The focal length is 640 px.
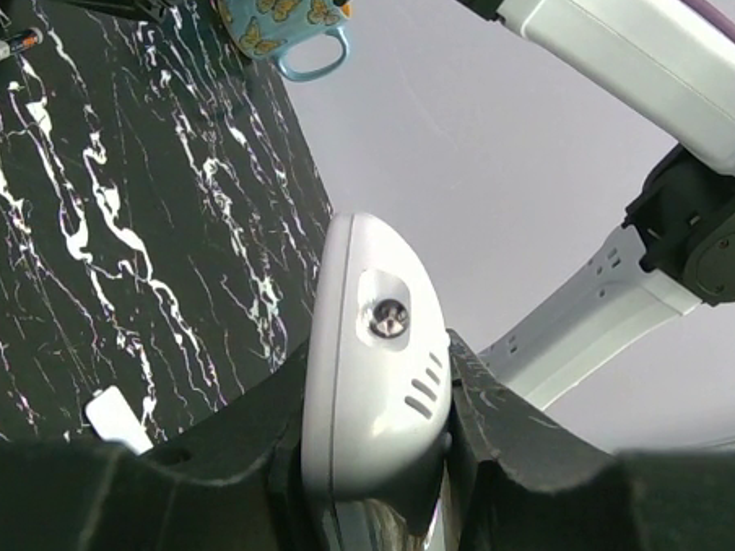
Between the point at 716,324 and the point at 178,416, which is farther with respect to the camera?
the point at 716,324

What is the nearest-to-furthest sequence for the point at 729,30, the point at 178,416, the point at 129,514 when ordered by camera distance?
the point at 129,514 < the point at 729,30 < the point at 178,416

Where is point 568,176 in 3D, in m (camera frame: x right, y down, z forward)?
(0.248, -0.123, 0.768)

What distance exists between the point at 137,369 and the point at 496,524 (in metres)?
0.35

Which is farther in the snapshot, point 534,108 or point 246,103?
point 534,108

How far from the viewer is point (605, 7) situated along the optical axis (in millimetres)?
303

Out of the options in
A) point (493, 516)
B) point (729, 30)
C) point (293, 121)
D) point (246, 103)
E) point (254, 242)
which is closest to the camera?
point (493, 516)

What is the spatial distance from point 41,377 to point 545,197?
0.62 m

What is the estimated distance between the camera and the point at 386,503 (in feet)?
0.26

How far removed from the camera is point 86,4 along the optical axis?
0.36 meters

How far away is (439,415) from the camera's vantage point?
0.277ft

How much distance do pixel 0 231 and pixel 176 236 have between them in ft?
0.48

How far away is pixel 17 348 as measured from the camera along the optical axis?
0.30 meters

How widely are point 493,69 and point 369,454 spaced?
29.48 inches

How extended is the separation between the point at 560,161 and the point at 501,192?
8.1 centimetres

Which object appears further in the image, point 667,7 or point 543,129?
point 543,129

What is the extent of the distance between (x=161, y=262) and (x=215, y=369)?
8.3cm

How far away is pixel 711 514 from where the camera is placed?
3.1cm

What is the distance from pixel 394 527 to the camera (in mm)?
84

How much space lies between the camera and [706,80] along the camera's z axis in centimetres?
32.4

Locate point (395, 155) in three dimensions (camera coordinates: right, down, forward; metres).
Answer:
(0.037, -0.155, 0.811)

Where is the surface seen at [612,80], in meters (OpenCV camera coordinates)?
(0.130, -0.104, 0.328)

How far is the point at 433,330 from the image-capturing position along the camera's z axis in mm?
87
